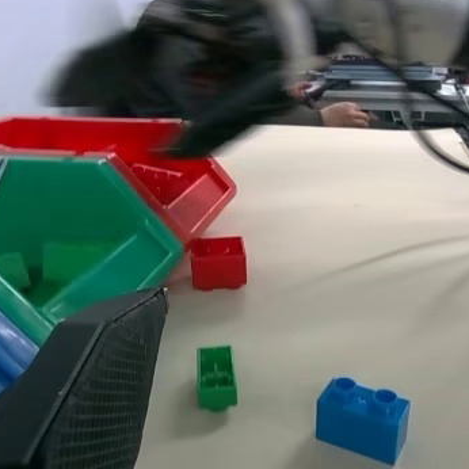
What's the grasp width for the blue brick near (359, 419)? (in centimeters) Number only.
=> 3.5
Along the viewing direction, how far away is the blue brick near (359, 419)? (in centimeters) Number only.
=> 20.1
